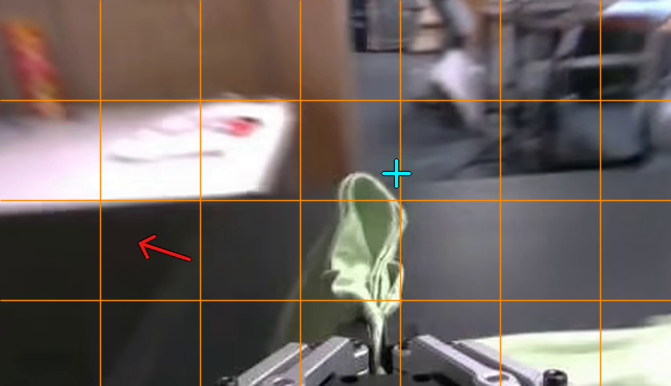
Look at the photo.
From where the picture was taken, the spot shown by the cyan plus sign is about 2.75 m away.
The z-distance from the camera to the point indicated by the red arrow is 0.56 m.
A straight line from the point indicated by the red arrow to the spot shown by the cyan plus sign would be 2.27 m long.
